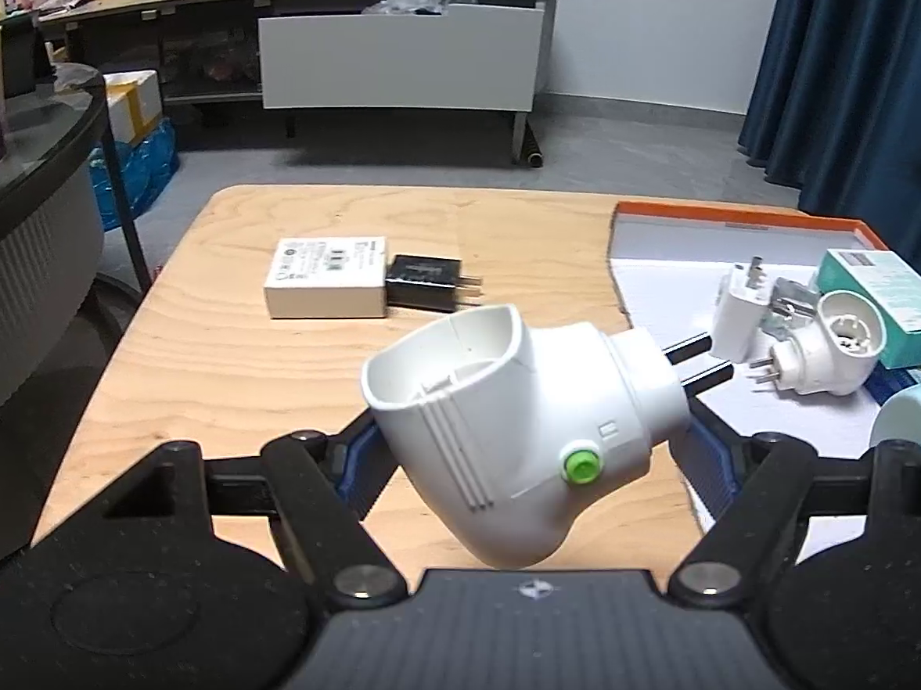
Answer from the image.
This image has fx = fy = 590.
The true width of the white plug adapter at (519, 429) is 6 cm.
